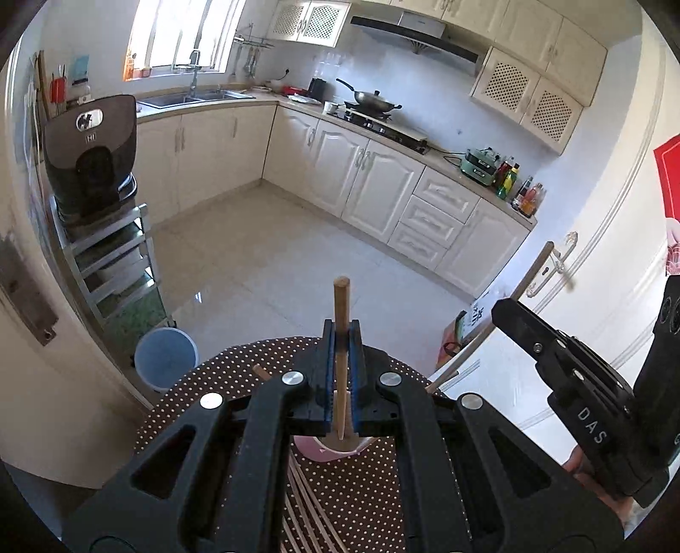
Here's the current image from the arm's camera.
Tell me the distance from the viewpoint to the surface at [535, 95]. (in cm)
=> 106.1 cm.
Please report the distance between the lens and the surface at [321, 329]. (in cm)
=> 126.1 cm.
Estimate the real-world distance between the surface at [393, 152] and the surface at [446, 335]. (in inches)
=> 45.3 in.
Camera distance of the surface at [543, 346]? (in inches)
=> 4.5 in.
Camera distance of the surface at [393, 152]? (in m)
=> 1.508 m.
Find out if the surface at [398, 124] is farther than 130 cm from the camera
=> Yes.
